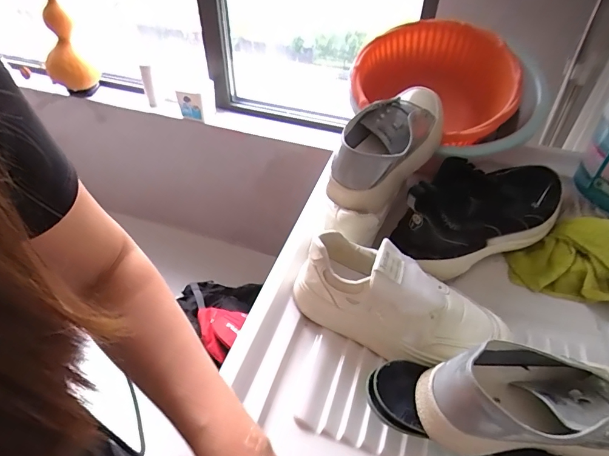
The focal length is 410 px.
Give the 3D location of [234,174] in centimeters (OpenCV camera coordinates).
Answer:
(-27.9, -21.4, 161.3)

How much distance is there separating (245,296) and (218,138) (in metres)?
0.596

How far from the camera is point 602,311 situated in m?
0.551

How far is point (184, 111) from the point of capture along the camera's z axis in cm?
143.3

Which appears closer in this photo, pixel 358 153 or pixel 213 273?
pixel 358 153

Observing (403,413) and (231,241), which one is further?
(231,241)

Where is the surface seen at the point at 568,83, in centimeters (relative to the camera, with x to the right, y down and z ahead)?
(54.6, -30.0, 84.0)

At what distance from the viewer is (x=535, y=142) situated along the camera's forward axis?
83.5 cm

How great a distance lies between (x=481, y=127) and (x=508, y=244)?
190 millimetres

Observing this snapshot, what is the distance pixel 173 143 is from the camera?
61.54 inches

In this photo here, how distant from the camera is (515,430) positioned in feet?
1.103

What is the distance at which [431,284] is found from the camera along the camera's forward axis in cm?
46.9

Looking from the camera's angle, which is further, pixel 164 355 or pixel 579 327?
pixel 579 327

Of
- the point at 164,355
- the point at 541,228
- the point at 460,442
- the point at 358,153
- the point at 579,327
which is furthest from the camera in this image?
the point at 541,228

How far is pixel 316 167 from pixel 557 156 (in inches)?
30.19

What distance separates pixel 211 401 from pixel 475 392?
0.218 meters

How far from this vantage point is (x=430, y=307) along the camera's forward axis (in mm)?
444

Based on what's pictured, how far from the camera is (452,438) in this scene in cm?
37.3

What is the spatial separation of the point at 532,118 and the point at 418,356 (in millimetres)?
417

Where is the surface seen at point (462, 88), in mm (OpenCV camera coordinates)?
(308, -271, 790)

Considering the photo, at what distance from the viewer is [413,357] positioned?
1.533 feet

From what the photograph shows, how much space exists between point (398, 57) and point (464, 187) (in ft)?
1.181

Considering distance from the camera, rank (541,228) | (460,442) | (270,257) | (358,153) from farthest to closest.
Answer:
(270,257), (541,228), (358,153), (460,442)
